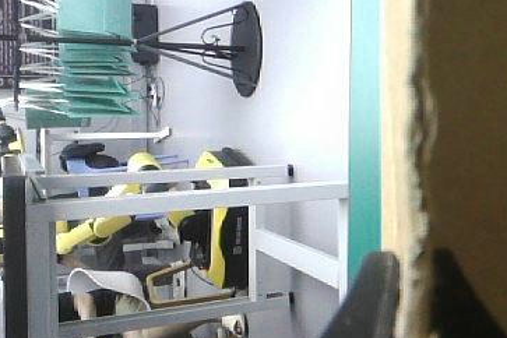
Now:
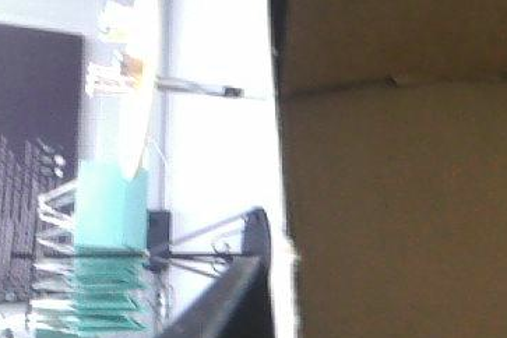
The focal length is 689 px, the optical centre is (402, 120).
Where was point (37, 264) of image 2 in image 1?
[21, 48]
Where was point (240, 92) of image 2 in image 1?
out of view
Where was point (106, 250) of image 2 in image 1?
[92, 36]
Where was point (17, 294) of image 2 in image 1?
[5, 79]
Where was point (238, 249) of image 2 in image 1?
[227, 42]
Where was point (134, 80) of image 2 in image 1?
out of view
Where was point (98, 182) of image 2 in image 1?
out of view
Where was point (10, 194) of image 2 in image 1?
out of view
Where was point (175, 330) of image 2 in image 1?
on the gripper
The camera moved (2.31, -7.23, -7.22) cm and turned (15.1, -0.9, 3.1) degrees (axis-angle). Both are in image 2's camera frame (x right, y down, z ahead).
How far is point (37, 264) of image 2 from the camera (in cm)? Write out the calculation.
Same point in image 1: (21, 48)
Lens distortion: too large to triangulate
Depth by eye ≈ 337.4 cm
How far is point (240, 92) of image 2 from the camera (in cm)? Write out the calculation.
Same point in image 1: out of view, so can't triangulate
Depth by eye ≈ 340.1 cm
